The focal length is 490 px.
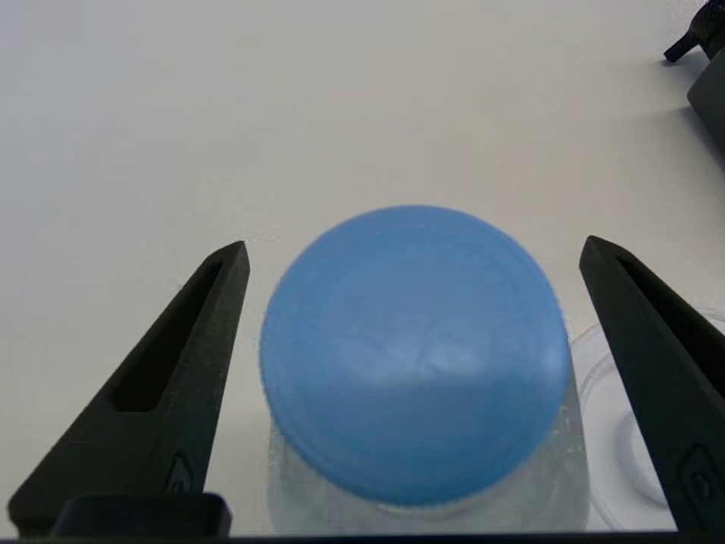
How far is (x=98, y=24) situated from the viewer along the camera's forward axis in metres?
0.357

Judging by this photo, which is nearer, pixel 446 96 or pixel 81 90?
pixel 446 96

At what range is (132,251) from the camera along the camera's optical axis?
26.8 cm

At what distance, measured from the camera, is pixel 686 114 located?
10.23 inches

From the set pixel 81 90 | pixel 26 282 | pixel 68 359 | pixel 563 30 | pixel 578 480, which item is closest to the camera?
pixel 578 480

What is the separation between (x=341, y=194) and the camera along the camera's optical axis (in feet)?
0.873

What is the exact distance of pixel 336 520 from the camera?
19.6 centimetres

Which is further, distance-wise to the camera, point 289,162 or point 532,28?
point 532,28

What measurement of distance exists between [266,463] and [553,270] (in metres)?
0.159

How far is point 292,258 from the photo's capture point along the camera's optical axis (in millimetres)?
253

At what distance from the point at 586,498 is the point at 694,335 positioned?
0.100 metres

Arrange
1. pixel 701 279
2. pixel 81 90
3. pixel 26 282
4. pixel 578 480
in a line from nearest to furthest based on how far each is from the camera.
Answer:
pixel 578 480
pixel 701 279
pixel 26 282
pixel 81 90

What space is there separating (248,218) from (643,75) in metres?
0.241

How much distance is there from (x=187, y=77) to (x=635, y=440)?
1.054 feet

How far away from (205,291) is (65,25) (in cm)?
36.2

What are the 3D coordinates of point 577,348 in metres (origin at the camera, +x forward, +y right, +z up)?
(0.182, 0.082, -0.029)

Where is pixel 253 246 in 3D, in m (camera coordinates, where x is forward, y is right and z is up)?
(0.259, -0.057, 0.013)

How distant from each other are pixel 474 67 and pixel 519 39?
0.036m

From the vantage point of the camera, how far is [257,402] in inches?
8.77

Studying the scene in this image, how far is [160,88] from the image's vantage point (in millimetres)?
321

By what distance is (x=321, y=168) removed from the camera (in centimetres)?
27.5

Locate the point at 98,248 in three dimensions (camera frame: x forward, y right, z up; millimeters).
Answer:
(272, -144, 12)

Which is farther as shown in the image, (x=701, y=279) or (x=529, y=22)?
(x=529, y=22)
